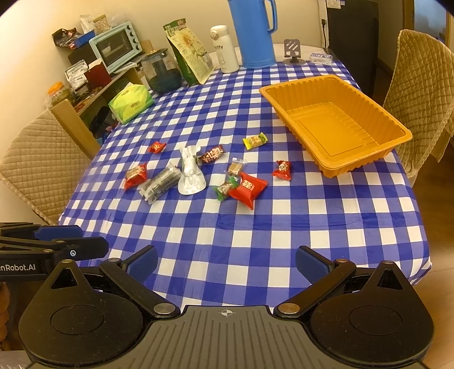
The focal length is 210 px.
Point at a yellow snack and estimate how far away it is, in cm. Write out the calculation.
Pixel: (254, 141)
Edges: (244, 144), (266, 137)
Span in the image = sqrt((266 - 244)^2 + (144 - 137)^2) = 23 px
Physical span ≈ 4.7 cm
Depth = focal length * physical span / span in the image = 210 * 4.7 / 23 = 42.9 cm
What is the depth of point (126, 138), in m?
0.575
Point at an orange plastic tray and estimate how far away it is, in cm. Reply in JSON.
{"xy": [346, 131], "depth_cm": 39.0}
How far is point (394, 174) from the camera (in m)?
0.302
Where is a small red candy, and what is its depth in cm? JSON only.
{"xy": [251, 186], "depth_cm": 33.1}
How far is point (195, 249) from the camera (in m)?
0.313
